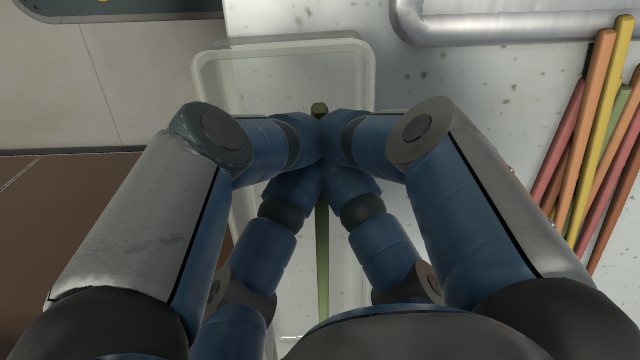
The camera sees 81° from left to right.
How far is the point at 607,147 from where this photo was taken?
245 mm

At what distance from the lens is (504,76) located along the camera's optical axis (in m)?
0.222

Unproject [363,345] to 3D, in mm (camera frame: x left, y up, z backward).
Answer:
(-4, -15, -33)

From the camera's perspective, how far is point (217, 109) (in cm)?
9.7

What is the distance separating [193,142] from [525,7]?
199mm

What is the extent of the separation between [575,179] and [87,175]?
41.31 inches

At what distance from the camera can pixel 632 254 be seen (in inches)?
12.15

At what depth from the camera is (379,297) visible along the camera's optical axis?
5.21 inches

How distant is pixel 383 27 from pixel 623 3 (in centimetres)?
12.8

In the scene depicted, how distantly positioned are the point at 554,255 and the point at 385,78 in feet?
0.601

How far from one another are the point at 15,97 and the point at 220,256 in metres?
0.837

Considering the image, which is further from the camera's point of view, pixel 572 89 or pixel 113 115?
pixel 113 115

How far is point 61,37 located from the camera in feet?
3.148

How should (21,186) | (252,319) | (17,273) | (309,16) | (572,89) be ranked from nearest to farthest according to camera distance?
(252,319) → (309,16) → (572,89) → (17,273) → (21,186)

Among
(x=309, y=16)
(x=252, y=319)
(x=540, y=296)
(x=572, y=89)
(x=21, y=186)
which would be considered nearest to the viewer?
(x=540, y=296)

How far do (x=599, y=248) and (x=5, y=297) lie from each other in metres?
0.847

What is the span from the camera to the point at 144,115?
108.3cm

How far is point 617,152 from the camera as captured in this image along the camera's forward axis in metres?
0.248

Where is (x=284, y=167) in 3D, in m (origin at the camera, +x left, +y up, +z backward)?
(0.012, 0.004, -0.125)

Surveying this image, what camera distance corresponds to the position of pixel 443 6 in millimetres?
198

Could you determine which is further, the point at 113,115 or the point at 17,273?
the point at 113,115

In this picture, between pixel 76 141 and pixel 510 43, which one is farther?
pixel 76 141

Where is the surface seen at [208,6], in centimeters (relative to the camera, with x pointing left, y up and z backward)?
(20.9, 32.6, -69.8)
